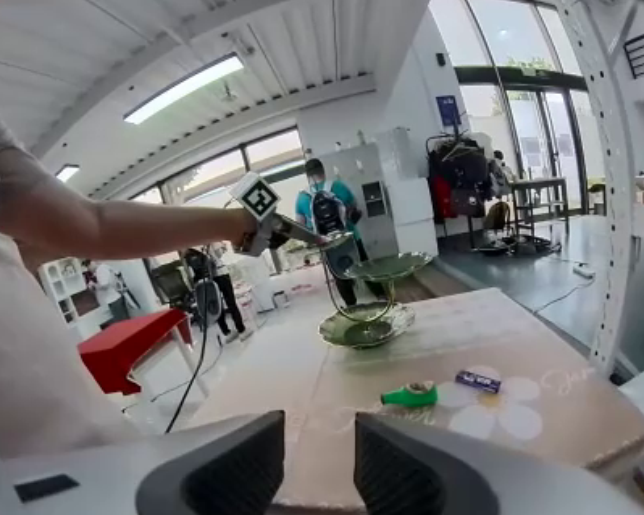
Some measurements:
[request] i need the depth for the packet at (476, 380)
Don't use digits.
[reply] thirty-four centimetres
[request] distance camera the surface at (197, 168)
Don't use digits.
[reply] three hundred ninety centimetres
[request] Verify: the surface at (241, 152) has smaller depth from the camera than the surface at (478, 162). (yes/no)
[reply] no
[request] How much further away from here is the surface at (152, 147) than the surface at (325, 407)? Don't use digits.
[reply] two hundred ninety-five centimetres
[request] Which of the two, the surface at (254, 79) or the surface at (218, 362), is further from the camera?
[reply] the surface at (254, 79)
